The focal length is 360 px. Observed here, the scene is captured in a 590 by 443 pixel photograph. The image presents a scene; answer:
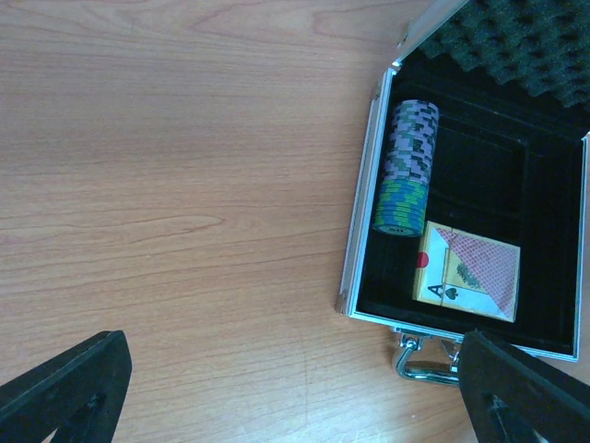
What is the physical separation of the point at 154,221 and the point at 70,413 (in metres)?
0.210

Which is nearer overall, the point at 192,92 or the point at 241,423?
the point at 241,423

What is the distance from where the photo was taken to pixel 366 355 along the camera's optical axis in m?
0.288

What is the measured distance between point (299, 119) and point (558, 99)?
0.758ft

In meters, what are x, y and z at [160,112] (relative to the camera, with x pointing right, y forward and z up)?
(-0.103, 0.284, 0.088)

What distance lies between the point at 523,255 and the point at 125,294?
331 millimetres

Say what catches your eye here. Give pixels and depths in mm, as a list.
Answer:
- red-backed card deck (469, 271): 291 mm
- case (475, 194): 327 mm

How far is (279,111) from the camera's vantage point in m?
0.307

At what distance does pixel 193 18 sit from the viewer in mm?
303

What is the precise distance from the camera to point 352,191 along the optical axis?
0.309 m

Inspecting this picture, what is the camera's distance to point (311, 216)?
0.297 m

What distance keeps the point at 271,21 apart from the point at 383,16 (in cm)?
11.2

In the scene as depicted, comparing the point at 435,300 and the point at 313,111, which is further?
the point at 313,111

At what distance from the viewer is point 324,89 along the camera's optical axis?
319 mm

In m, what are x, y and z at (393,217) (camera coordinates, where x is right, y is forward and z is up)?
(0.076, 0.268, 0.005)

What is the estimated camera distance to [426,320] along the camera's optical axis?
270mm

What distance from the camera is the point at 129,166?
272 millimetres

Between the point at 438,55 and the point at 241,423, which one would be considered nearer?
the point at 241,423
